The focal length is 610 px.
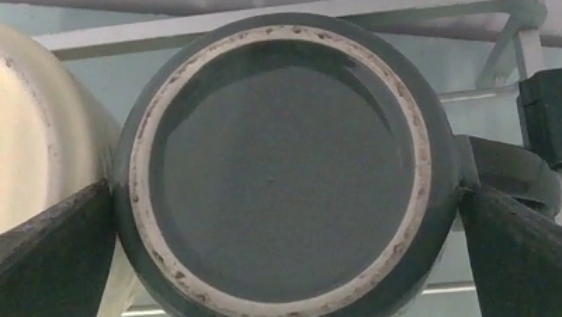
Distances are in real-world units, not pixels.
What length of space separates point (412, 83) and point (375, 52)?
11 millimetres

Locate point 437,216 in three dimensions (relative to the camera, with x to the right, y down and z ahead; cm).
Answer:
(3.3, 1.2, 12.6)

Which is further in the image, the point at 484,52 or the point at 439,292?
the point at 484,52

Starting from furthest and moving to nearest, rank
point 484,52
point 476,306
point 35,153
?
1. point 484,52
2. point 476,306
3. point 35,153

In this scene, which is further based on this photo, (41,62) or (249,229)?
(41,62)

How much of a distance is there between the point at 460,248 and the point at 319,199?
15.2cm

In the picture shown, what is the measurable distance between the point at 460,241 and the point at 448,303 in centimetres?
2.7

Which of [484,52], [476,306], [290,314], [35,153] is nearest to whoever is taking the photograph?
[290,314]

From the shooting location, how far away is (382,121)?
0.429ft

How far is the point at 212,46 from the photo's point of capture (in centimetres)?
13.8

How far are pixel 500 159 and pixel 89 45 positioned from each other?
0.13 m

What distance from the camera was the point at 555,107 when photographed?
0.607 feet

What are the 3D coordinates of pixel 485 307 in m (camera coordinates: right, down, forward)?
(0.046, 0.034, 0.136)

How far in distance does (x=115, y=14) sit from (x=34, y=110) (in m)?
0.17

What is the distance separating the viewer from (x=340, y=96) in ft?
0.44

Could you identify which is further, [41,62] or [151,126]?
[41,62]

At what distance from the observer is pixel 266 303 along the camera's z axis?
0.400ft

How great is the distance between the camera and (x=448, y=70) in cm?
28.0

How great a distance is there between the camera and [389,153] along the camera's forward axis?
129 millimetres

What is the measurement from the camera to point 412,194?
12.6cm

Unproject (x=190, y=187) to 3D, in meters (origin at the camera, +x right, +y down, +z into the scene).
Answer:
(-0.020, 0.006, 0.134)

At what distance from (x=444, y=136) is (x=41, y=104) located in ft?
0.33

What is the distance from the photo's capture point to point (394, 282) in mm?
123
